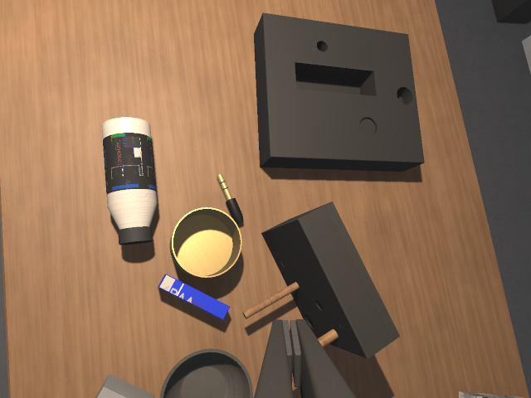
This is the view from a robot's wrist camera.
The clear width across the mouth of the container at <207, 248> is 6.3 centimeters.
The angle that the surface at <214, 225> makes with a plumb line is 90 degrees.
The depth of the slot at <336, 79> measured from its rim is 3.3 centimeters.
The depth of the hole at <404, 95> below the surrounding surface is 1.8 centimeters.
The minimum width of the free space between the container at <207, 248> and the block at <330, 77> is 7.5 centimeters.
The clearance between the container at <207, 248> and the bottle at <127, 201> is 1.7 centimeters.
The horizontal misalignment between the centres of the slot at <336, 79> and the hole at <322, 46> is 4.2 centimeters.
